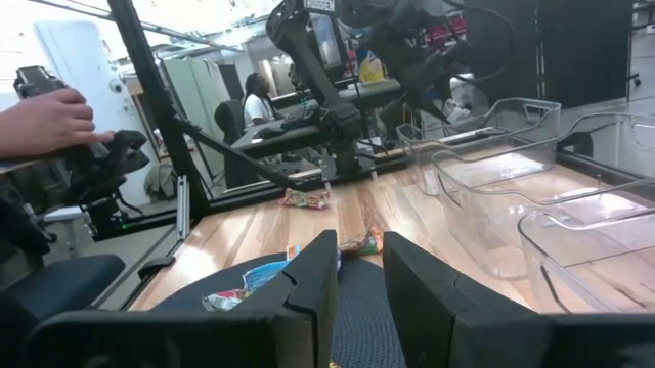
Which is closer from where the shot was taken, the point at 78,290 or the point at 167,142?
the point at 167,142

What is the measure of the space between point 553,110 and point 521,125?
94 mm

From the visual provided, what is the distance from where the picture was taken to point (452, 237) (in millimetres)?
450

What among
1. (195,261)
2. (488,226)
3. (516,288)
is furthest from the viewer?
(195,261)

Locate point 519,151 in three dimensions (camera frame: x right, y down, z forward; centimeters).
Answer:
(37.9, -6.9, 65.7)

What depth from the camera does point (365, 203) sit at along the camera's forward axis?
0.633 meters

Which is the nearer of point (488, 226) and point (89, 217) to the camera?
point (488, 226)

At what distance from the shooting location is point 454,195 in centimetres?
41.6

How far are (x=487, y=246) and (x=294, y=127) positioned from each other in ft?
1.794

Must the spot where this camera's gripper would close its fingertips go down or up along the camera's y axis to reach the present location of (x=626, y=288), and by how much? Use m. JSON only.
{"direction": "down", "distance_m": 0.075}

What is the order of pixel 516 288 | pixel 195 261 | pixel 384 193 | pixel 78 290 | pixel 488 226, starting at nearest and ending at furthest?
pixel 516 288
pixel 488 226
pixel 195 261
pixel 384 193
pixel 78 290

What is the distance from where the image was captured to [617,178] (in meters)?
0.488

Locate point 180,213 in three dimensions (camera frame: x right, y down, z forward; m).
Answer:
(-0.322, 0.059, 0.722)

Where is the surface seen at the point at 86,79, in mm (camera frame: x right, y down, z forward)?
(-2776, -1229, 3773)

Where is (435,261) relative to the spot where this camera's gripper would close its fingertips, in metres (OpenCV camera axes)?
(0.016, 0.000, -0.027)

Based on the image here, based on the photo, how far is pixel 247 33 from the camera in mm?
4212

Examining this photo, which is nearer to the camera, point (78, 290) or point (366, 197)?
point (366, 197)

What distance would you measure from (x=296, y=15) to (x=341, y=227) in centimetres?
46.1

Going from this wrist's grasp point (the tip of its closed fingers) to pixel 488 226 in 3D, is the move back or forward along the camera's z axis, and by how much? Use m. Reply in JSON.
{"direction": "forward", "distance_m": 0.283}

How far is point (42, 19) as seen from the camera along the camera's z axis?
11.333 ft

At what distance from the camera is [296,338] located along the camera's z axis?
0.046 m

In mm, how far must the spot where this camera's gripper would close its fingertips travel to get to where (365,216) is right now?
475

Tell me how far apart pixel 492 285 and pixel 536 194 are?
0.757 ft

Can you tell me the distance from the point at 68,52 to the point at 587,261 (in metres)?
4.804

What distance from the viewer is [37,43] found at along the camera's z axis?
3383 millimetres

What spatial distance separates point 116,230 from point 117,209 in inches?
2.20

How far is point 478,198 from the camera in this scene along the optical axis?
0.361 metres
